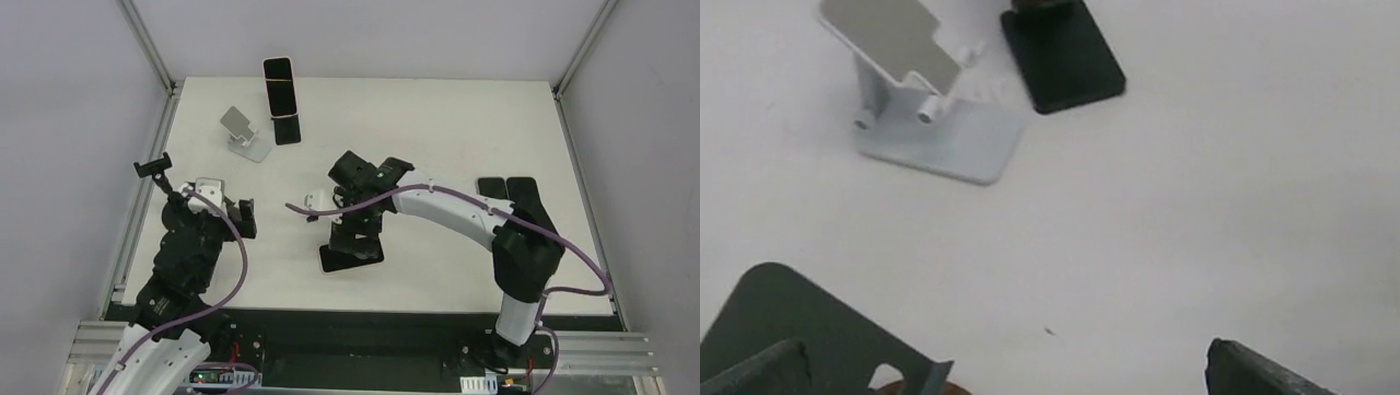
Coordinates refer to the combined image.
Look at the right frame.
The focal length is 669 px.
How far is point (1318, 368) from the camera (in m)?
0.362
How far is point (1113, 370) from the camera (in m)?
0.372
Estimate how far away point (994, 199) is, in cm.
44.3
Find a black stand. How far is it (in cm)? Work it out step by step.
Location: (1062, 53)
Edge pixels: (1017, 68), (1102, 33)
Apparent span = √((1102 − 1017)² + (68 − 33)²) = 92 px
Actual span ≈ 7.2 cm
Depth = focal length × actual span ÷ apparent span = 669 × 7.2 ÷ 92 = 52.4 cm
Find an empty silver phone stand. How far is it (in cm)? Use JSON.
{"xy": [912, 70], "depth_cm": 40.8}
